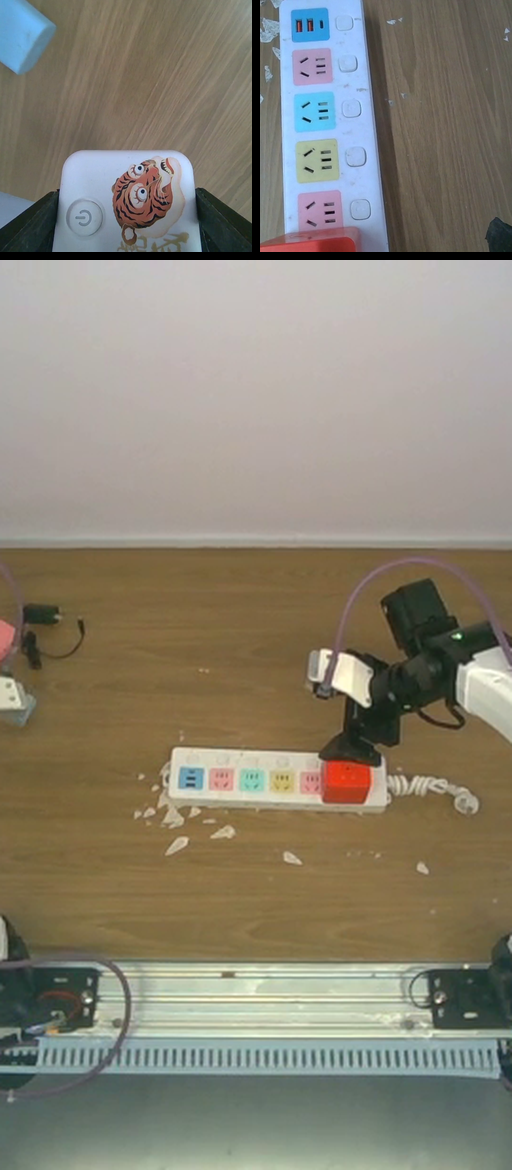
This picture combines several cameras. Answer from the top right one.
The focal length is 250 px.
**Judging by the image, how wide do you think the socket at (332, 126) is? [centimetres]**
3.3

